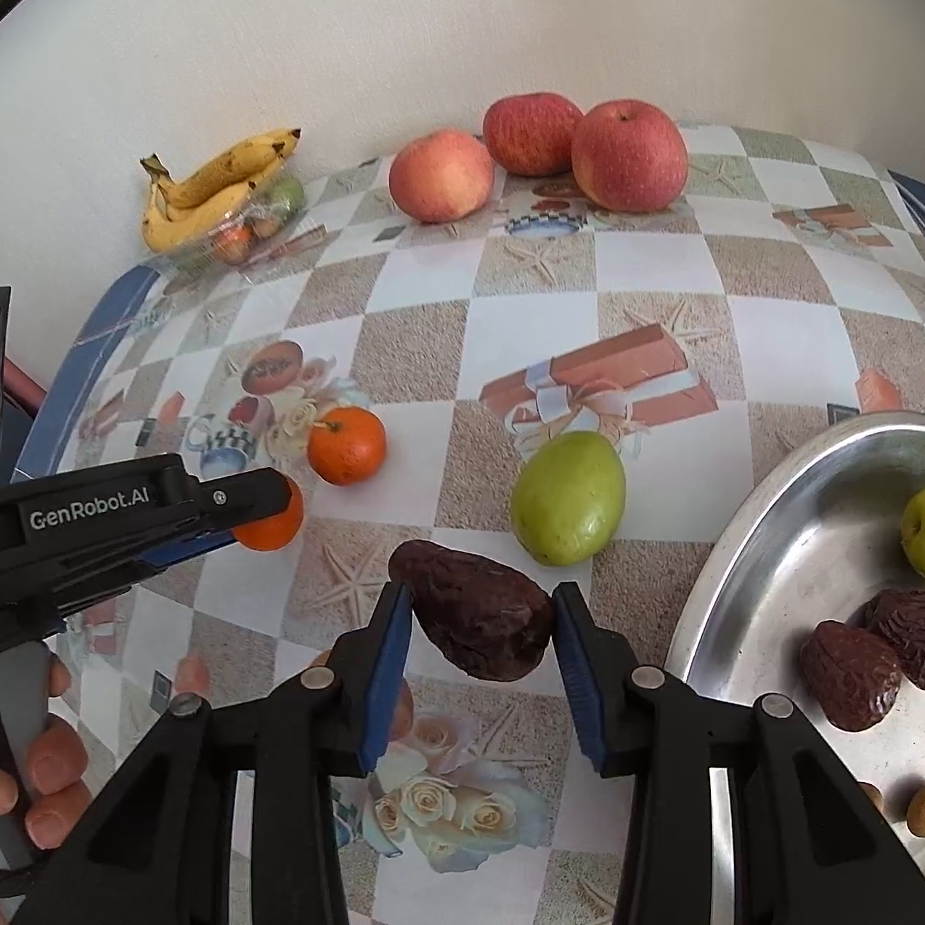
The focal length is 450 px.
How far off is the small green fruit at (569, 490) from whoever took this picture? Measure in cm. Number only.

13.7

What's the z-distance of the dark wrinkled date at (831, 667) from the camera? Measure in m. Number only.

0.100

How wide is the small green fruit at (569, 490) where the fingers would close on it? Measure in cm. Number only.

4.2

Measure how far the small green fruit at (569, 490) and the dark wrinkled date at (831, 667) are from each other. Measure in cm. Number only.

10.9

